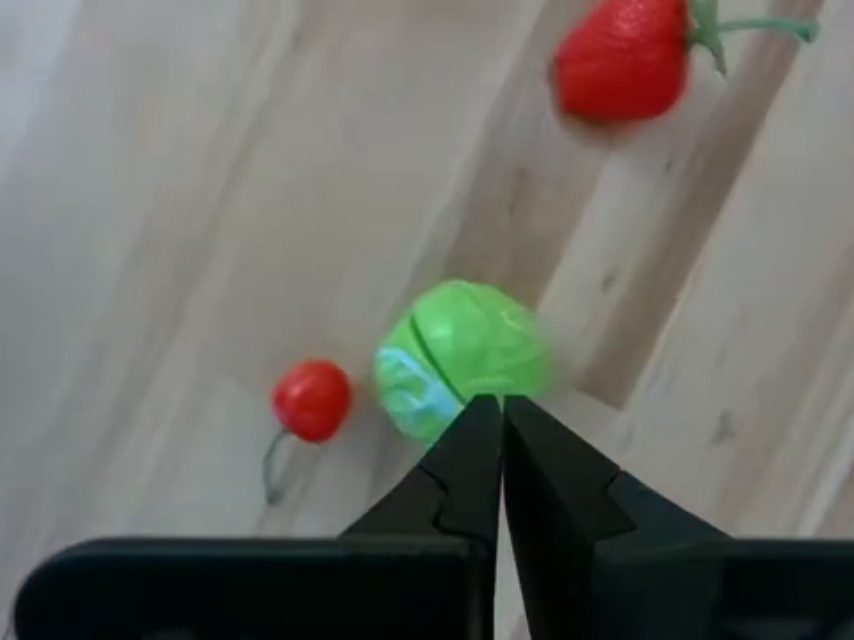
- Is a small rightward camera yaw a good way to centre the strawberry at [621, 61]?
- yes
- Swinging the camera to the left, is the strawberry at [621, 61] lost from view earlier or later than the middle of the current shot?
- earlier
